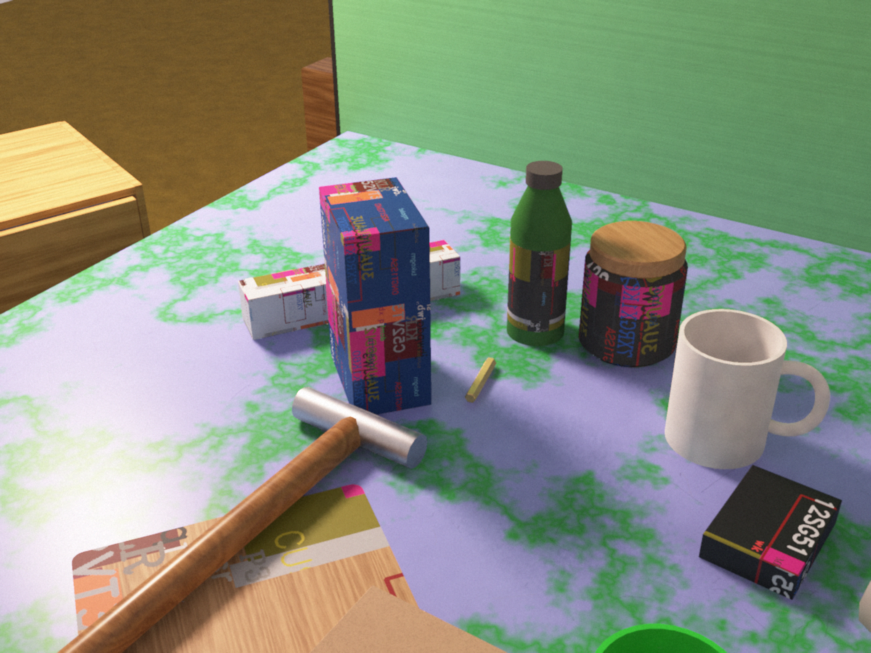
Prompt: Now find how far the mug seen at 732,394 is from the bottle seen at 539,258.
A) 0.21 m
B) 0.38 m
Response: A)

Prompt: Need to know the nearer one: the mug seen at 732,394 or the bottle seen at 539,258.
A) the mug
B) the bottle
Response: A)

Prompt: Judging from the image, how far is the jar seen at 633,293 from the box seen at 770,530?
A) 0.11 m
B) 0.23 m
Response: B)

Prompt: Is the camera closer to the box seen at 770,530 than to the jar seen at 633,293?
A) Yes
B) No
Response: A)

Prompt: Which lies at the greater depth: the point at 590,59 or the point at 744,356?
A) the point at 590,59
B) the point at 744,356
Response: A)

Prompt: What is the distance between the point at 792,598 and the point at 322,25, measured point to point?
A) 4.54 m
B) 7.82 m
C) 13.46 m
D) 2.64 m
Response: A)

